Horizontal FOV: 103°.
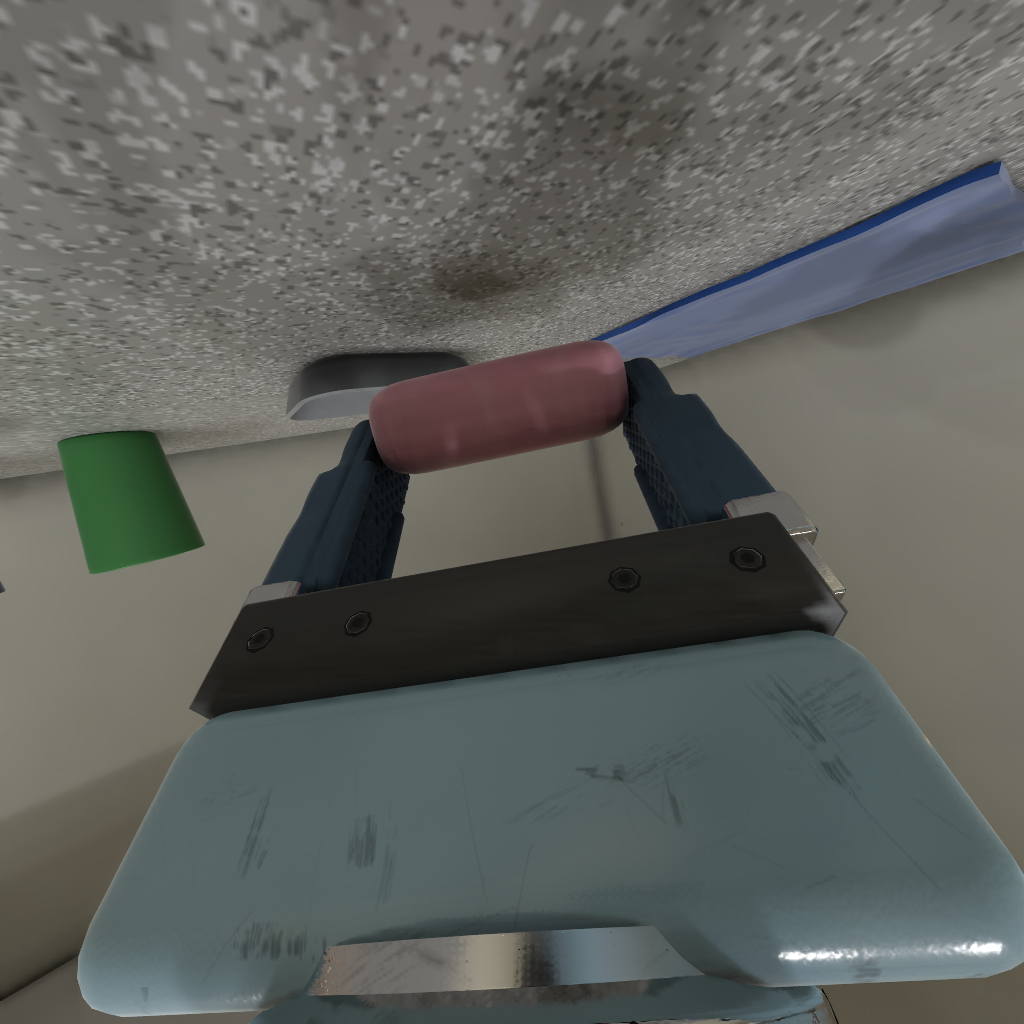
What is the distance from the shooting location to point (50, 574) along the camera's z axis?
426 millimetres

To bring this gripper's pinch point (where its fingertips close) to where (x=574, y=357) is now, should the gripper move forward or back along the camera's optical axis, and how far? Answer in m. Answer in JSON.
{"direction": "back", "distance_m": 0.040}

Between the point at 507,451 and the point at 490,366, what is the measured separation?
0.024 metres

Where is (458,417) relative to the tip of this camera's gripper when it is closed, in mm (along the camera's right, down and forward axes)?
(-12, 6, -38)

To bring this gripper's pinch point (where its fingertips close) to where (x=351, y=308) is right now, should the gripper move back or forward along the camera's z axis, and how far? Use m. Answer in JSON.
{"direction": "forward", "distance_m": 0.025}

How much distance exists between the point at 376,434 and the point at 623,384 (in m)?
0.074

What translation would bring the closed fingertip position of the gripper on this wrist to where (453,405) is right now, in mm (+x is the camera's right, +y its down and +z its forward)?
(-14, 3, -38)

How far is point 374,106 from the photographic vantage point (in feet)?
0.268

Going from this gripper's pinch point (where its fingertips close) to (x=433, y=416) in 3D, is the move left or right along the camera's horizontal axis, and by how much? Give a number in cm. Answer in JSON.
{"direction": "left", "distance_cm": 1.9}

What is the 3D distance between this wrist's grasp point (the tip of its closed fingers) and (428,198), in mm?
69

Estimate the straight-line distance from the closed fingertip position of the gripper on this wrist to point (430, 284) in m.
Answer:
0.071

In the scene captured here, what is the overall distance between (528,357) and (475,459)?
0.107 feet

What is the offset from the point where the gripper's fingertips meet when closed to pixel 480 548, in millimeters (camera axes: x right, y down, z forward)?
(-51, 94, 539)

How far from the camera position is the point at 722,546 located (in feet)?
0.204

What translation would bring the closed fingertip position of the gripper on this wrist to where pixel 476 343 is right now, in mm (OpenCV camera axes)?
(-21, -80, 122)

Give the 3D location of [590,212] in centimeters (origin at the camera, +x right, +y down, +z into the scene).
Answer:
(2.7, -10.1, 13.9)

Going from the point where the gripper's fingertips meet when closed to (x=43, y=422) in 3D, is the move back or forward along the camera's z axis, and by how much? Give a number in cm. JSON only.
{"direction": "forward", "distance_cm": 9.7}

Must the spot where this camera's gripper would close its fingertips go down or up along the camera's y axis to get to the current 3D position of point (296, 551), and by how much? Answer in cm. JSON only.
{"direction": "down", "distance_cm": 4.2}

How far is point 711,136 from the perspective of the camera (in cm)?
11.2

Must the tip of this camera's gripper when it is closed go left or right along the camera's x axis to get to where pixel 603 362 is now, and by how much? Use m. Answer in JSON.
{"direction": "right", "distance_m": 0.027}
